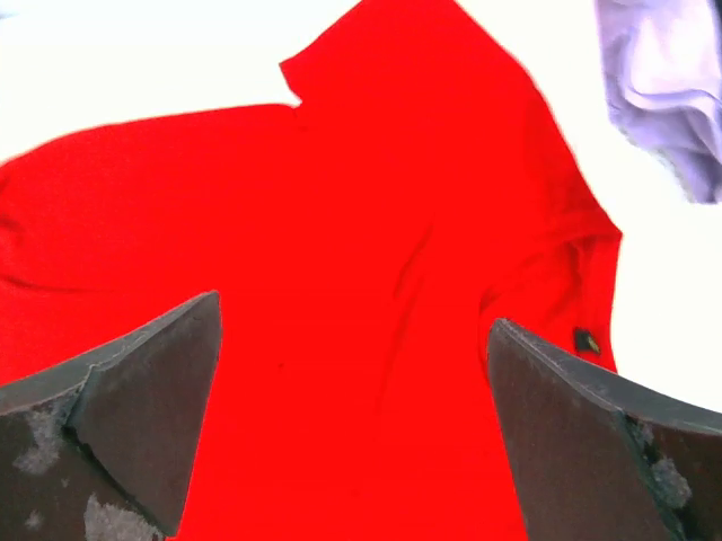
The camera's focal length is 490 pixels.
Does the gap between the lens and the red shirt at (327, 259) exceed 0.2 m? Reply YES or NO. YES.
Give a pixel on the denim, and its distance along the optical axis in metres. I can't find the denim in this picture.
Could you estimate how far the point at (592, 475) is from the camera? I'd estimate 0.082 m.
